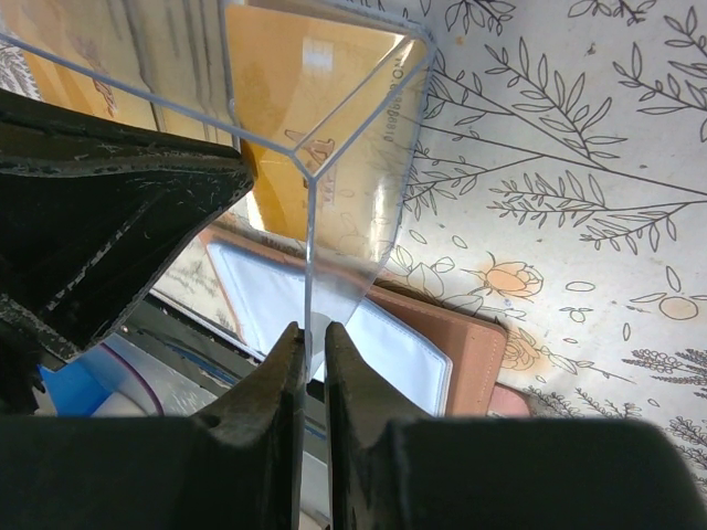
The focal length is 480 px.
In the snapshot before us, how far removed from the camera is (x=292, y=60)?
14.3cm

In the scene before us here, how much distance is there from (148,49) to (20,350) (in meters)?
0.11

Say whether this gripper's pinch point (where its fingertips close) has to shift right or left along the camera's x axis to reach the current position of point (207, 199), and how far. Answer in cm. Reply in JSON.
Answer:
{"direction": "left", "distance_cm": 3.5}

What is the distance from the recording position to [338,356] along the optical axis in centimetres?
10.8

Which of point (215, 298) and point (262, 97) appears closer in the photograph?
point (262, 97)

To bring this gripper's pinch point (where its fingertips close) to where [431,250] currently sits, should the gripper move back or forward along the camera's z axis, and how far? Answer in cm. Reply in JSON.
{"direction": "forward", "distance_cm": 2.8}

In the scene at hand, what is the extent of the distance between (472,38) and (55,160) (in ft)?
0.33

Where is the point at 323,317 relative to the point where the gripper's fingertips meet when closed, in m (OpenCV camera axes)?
(0.002, -0.004, -0.002)

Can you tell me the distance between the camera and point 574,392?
0.627 ft

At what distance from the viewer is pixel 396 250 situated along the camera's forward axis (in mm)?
187

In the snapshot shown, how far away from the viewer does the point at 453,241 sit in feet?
0.55

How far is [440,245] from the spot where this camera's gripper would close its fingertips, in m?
0.06

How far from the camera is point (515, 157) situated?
0.14 metres

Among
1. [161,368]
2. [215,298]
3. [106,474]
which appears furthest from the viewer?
[161,368]

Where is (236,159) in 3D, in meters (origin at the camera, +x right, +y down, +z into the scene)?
(-0.039, -0.035, 0.157)

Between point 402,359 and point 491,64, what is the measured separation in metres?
0.12

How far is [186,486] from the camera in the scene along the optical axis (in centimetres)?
3.0

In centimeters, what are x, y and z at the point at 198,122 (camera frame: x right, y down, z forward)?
(-5.9, -5.4, 17.7)

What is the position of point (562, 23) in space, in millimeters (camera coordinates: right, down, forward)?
(45, -53, 107)

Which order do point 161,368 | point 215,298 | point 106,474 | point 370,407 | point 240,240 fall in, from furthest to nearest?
point 161,368
point 215,298
point 240,240
point 370,407
point 106,474

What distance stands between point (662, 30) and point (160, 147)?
0.12 metres

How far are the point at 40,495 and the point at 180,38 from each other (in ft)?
0.53

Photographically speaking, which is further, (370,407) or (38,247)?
(38,247)

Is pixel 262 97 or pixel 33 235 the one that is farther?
pixel 262 97

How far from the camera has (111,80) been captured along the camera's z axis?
18.4cm

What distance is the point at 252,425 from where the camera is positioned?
70 mm
